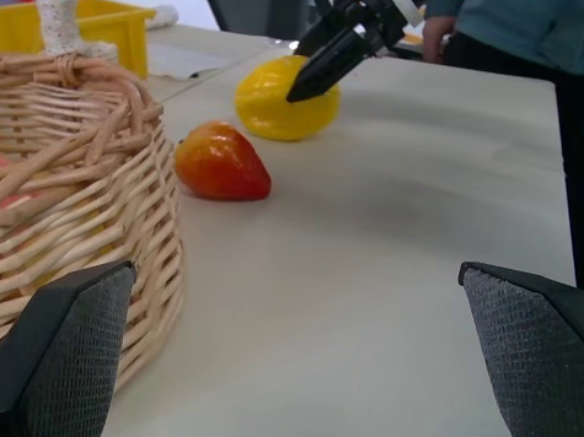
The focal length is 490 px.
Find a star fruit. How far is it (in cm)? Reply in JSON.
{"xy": [273, 107], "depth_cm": 40.8}
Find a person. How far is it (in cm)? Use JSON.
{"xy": [524, 7], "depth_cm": 85.4}
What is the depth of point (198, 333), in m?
0.23
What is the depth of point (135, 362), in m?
0.20
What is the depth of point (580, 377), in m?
0.07
